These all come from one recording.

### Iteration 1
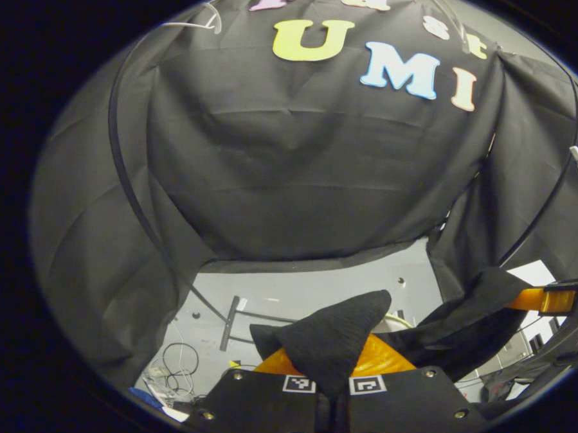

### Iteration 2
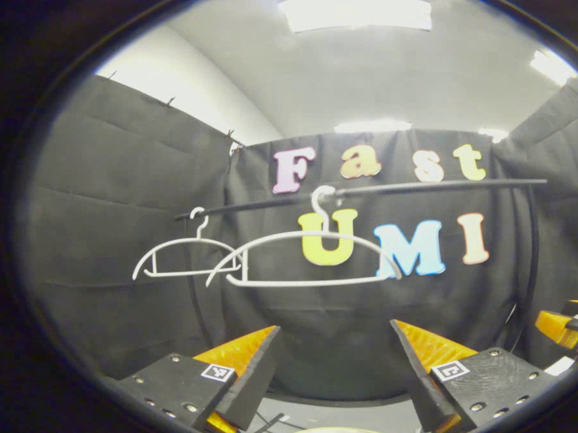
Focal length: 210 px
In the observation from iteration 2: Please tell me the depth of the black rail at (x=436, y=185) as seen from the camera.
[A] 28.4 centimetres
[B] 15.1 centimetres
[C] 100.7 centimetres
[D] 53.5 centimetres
[A] 28.4 centimetres
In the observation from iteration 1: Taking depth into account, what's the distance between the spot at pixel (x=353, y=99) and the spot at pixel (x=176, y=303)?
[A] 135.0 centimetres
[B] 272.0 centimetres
[A] 135.0 centimetres
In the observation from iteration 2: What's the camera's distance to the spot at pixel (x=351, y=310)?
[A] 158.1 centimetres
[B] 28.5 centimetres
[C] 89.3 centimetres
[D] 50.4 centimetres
[C] 89.3 centimetres
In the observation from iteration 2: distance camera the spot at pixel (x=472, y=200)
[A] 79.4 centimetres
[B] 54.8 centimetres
[A] 79.4 centimetres
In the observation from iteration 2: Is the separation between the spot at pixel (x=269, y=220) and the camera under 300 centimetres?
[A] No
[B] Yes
[B] Yes
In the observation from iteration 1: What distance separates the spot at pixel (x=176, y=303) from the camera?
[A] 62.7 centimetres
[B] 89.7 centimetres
[B] 89.7 centimetres
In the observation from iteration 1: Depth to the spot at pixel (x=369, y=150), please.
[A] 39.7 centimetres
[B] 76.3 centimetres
[B] 76.3 centimetres
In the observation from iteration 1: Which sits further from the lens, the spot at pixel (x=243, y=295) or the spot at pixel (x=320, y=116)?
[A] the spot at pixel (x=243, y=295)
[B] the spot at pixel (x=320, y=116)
[A] the spot at pixel (x=243, y=295)
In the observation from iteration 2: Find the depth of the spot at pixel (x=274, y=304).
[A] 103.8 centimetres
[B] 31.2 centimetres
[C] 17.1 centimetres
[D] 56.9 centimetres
[A] 103.8 centimetres
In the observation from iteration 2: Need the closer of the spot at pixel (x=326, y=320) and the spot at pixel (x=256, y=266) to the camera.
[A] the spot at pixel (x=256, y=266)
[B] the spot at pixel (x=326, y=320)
[B] the spot at pixel (x=326, y=320)
